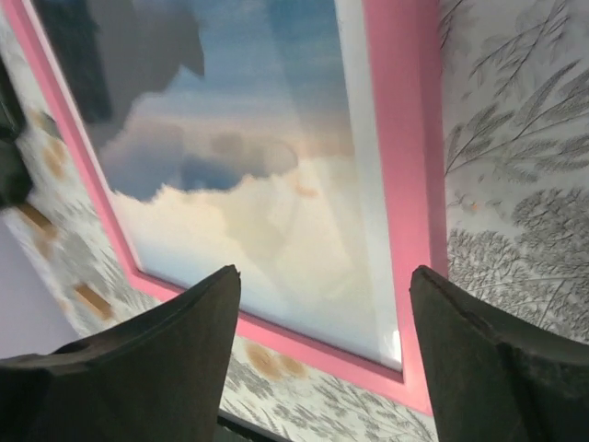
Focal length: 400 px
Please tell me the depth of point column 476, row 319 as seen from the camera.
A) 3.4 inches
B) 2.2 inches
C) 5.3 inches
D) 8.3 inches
A)

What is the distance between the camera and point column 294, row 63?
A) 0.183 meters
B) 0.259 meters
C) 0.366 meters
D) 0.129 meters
A)

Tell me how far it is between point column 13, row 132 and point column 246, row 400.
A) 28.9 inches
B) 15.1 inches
B)

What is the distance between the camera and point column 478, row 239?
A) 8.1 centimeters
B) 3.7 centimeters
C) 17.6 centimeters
C)

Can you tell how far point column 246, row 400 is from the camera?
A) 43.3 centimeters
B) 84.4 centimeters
A)

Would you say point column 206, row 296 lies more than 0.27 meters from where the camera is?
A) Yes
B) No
B)

